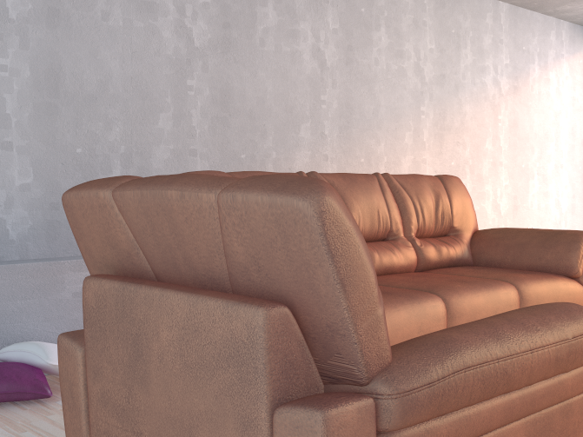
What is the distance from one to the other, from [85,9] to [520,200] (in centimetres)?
426

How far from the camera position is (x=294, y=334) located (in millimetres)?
1316

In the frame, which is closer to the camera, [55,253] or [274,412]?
[274,412]

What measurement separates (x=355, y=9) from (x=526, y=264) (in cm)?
221

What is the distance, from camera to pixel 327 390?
136cm

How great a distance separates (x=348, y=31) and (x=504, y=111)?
1978mm

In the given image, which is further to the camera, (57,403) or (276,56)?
(276,56)

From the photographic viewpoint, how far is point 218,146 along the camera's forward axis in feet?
14.9

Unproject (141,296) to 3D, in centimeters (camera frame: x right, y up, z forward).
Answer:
(-29, -15, 154)

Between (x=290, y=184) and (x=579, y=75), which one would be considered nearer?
(x=290, y=184)

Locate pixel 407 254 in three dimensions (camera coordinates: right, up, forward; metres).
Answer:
(0.60, -0.19, 3.92)

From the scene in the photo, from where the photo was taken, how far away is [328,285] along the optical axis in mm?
1236

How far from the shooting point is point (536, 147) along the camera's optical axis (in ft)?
22.6

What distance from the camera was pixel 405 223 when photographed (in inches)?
161

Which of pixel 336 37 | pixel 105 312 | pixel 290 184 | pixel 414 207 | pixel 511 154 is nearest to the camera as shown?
pixel 290 184

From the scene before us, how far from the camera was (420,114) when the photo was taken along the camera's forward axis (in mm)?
5761

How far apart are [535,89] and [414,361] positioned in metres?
6.05

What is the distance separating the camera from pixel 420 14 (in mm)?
5732

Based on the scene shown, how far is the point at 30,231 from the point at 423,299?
6.37 feet

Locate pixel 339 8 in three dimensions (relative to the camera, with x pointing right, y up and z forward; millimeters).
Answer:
(323, 1421, 5150)

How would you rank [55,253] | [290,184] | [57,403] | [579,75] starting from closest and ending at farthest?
[290,184]
[57,403]
[55,253]
[579,75]

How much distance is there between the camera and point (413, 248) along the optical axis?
399 centimetres

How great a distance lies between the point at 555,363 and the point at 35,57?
3033 millimetres
